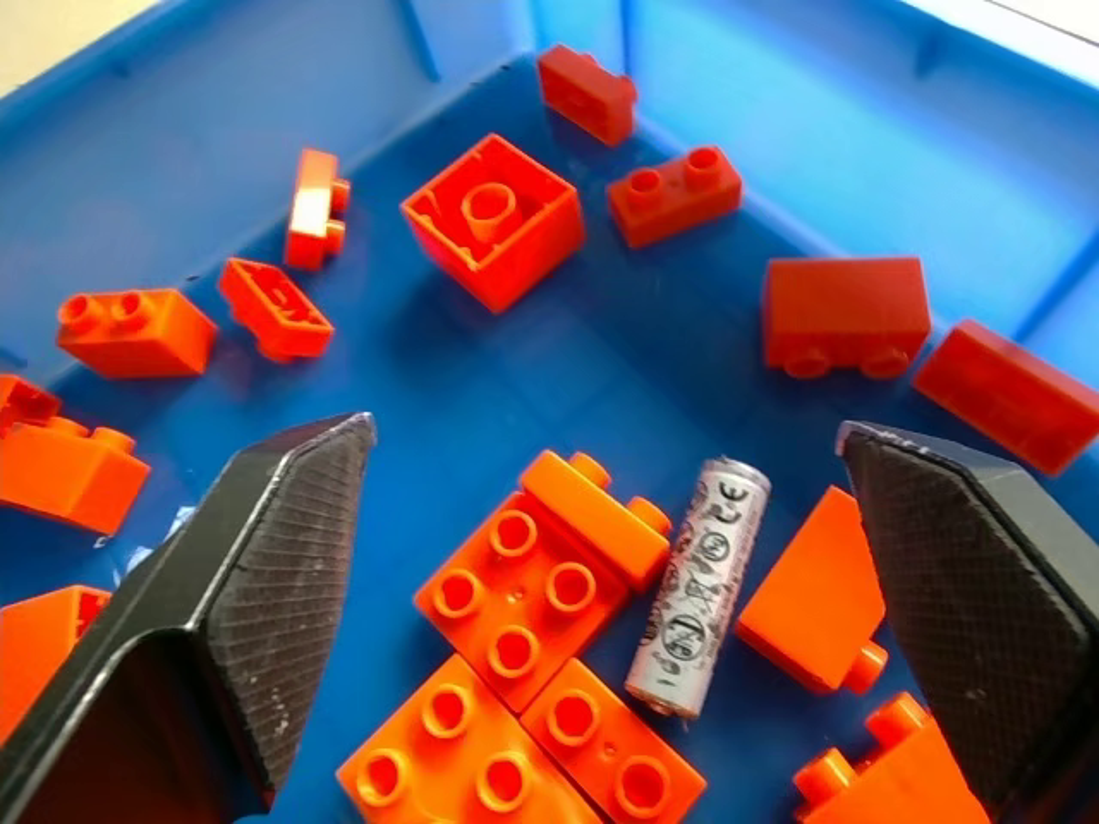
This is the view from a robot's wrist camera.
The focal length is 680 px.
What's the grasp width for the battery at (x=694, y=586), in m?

Best guess: 0.013 m.

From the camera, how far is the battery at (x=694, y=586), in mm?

The depth is 124 mm.

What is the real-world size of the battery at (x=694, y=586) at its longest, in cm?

I'd guess 4.8 cm.

